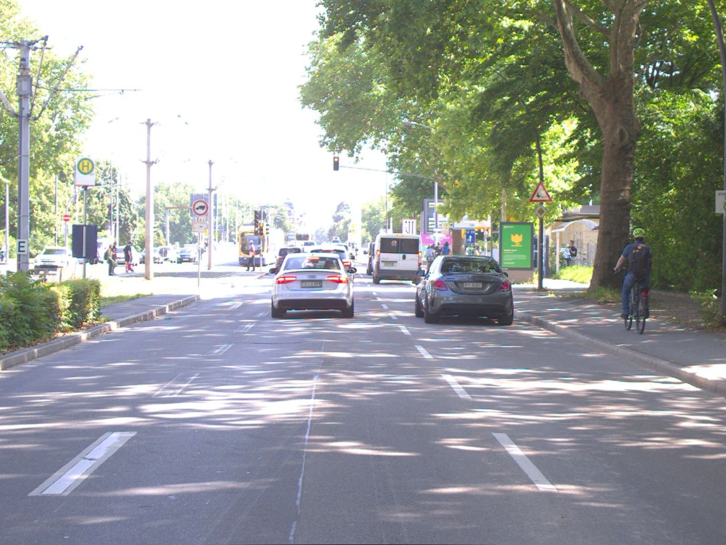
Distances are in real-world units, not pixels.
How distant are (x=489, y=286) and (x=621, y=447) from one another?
18.6m

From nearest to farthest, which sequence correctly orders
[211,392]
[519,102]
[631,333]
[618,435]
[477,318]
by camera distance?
[618,435] < [211,392] < [631,333] < [477,318] < [519,102]

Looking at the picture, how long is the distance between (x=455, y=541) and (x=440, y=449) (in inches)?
147

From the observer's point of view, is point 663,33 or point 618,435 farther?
point 663,33

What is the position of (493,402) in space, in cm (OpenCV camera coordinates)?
(133, 132, 1588)

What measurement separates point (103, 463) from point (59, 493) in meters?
1.39

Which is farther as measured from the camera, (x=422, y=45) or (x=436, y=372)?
(x=422, y=45)

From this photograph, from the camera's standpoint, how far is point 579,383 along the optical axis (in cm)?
1859

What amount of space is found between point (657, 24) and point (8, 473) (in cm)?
3627

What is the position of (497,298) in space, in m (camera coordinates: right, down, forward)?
(2.68, 0.51, 31.00)

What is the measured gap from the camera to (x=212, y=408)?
14.9 m

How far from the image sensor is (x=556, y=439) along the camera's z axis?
1289cm

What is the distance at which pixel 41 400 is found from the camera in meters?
16.0

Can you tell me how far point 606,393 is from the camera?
17301 millimetres

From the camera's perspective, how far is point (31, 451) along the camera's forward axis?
11765 millimetres

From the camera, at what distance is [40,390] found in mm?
17322

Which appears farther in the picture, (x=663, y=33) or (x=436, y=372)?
(x=663, y=33)

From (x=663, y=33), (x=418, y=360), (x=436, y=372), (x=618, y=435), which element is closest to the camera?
(x=618, y=435)

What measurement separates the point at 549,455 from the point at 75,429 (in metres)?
4.11

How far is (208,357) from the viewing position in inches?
866

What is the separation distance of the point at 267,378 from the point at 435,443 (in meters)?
6.26

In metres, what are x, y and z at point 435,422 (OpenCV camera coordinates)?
(0.64, 1.32, 13.83)

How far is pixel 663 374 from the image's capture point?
67.9ft
